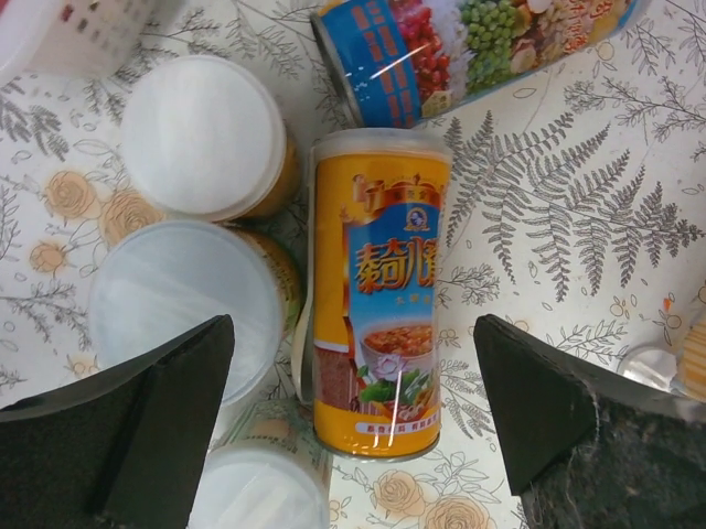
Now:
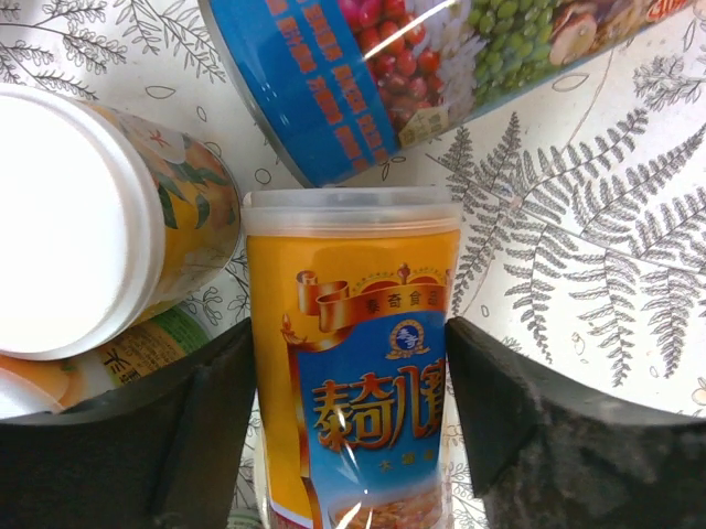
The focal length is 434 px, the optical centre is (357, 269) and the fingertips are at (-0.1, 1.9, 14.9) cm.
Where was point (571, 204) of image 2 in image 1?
[526, 172]
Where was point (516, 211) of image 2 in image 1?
[490, 175]
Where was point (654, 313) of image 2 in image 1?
[582, 249]
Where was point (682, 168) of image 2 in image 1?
[596, 151]
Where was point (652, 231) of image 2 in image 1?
[579, 192]
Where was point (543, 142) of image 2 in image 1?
[507, 130]
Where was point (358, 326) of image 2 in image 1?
[388, 208]
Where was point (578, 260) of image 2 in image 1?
[531, 210]
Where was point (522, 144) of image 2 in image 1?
[494, 131]
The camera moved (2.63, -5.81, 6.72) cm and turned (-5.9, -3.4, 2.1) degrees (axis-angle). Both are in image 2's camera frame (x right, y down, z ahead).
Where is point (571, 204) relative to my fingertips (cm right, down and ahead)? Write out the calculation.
In image 1: (526, 172)
Lens distortion: small
Corrected for the turn = (526, 172) rotated by (5.9, 3.4, -2.1) degrees = (557, 114)
Shift in y = 114 - 204 = -90 px
Pixels from centre = 114 - 269 = -155 px
Depth = (focal length × move down - pixels from centre × move ahead) / shift = (434 × (-5.81) - (-155) × 6.72) / (-90) = (-2521.54 - (-1041.6)) / (-90) = -1479.94 / (-90) = 16.4 cm
Right of the camera = (x - centre x) × depth / focal length = (571 - 357) × 16.4 / 434 = 8.1 cm
Down from the camera = (y - centre y) × depth / focal length = (204 - 269) × 16.4 / 434 = -2.5 cm
From the fingertips = (right, down, depth) - fingertips = (8.1, -2.5, 16.4) - (-0.1, 1.9, 14.9) = (8.2, -4.4, 1.5) cm
Between the fingers? no
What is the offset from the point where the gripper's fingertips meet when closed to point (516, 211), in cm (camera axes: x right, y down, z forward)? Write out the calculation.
In image 1: (490, 175)
Lens distortion: small
Corrected for the turn = (490, 175) rotated by (5.9, 3.4, -2.1) degrees = (519, 119)
Shift in y = 119 - 211 = -92 px
Pixels from centre = 119 - 269 = -150 px
Depth = (focal length × move down - pixels from centre × move ahead) / shift = (434 × (-5.81) - (-150) × 6.72) / (-92) = (-2521.54 - (-1008)) / (-92) = -1513.54 / (-92) = 16.5 cm
Right of the camera = (x - centre x) × depth / focal length = (516 - 357) × 16.5 / 434 = 6.0 cm
Down from the camera = (y - centre y) × depth / focal length = (211 - 269) × 16.5 / 434 = -2.2 cm
From the fingertips = (right, down, depth) - fingertips = (6.0, -2.2, 16.5) - (-0.1, 1.9, 14.9) = (6.1, -4.1, 1.6) cm
Between the fingers? no
